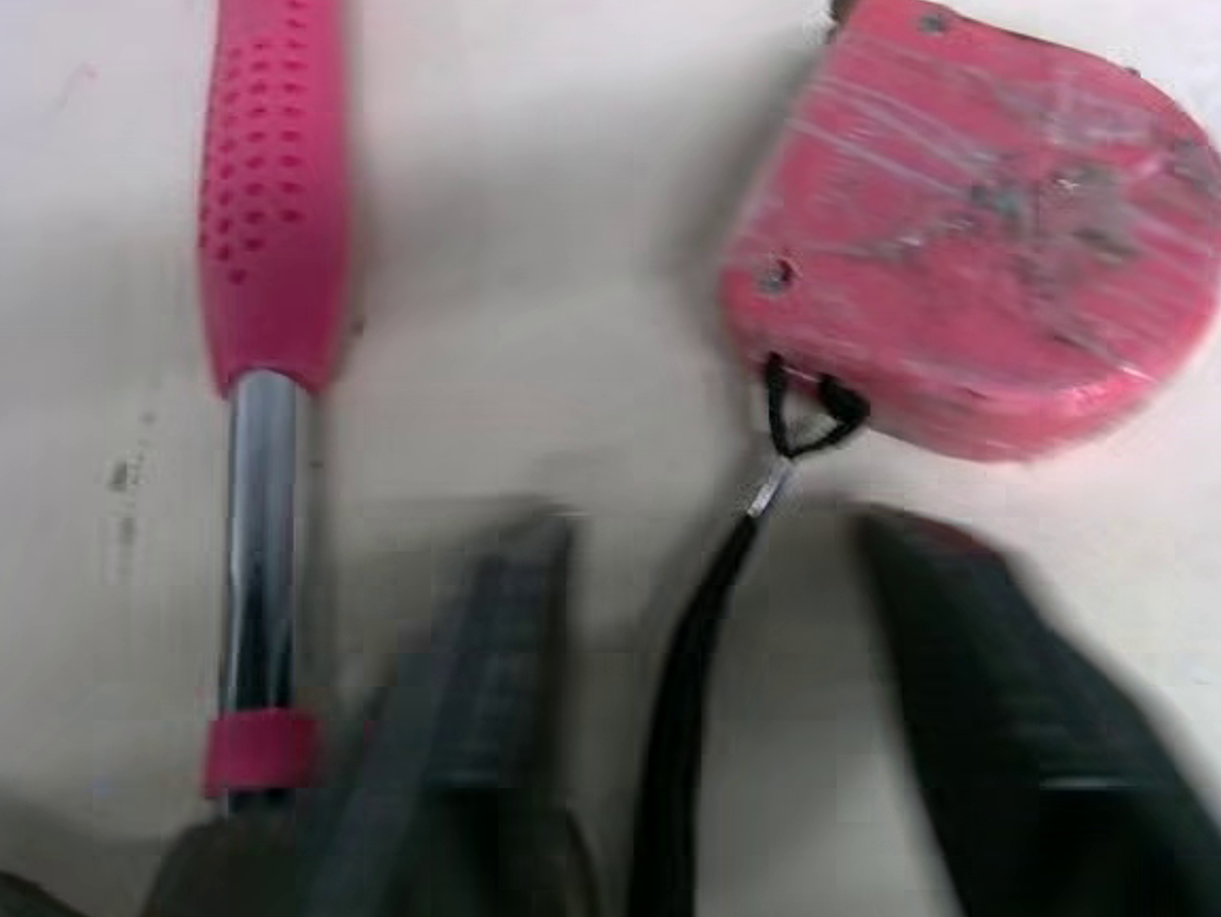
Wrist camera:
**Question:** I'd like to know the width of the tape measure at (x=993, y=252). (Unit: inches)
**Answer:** I'd say 2.2 in.

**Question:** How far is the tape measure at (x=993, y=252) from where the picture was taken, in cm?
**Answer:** 10.0 cm.

